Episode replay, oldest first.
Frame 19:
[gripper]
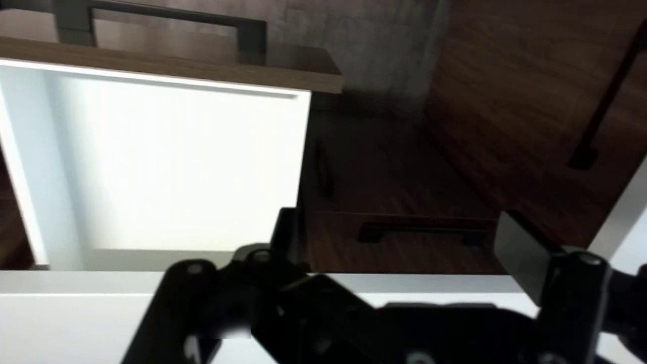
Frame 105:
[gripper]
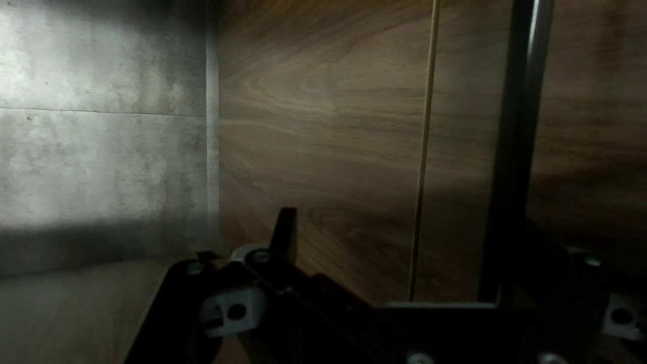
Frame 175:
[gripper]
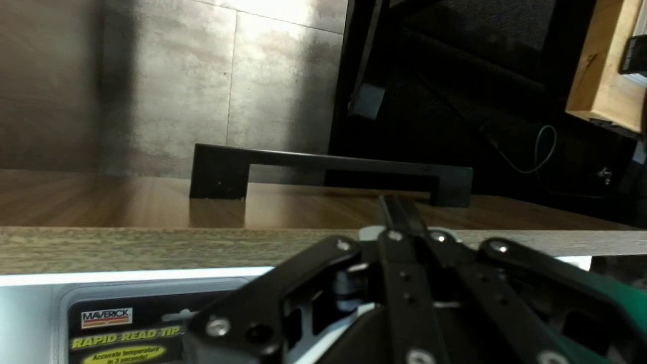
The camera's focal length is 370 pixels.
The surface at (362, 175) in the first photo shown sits 82 centimetres from the camera.
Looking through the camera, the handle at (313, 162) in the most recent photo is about 26 centimetres away.
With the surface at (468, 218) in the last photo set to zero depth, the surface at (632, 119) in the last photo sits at 13 centimetres.
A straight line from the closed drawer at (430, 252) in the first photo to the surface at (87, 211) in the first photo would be 53 centimetres long.
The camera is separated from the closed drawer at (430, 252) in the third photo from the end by 61 centimetres.
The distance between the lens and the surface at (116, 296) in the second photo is 56 centimetres.
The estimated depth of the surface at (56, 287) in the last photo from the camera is 24 centimetres.
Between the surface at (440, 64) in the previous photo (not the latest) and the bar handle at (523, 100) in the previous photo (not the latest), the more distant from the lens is the surface at (440, 64) in the previous photo (not the latest).
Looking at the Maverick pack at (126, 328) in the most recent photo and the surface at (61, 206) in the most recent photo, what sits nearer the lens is the surface at (61, 206) in the most recent photo.
